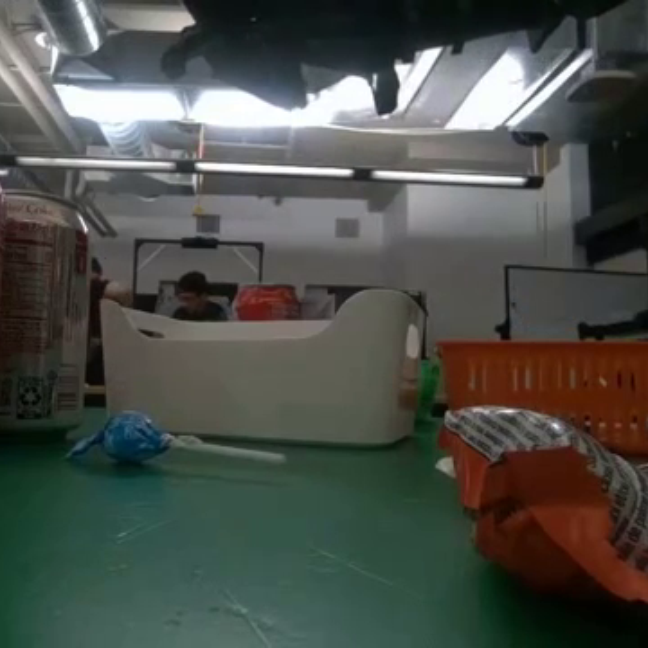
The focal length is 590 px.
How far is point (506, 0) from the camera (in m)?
0.473
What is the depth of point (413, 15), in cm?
47.2
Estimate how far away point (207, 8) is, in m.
0.439
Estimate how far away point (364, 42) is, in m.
0.522
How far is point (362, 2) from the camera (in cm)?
48.5
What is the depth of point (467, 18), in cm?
47.8
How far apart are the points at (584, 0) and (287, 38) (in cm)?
25.9
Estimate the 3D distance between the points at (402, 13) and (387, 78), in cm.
6.8
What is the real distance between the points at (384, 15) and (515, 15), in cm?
11.0
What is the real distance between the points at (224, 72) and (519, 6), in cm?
24.5
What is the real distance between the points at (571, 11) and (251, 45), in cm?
27.2
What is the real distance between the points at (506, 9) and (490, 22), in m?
0.014
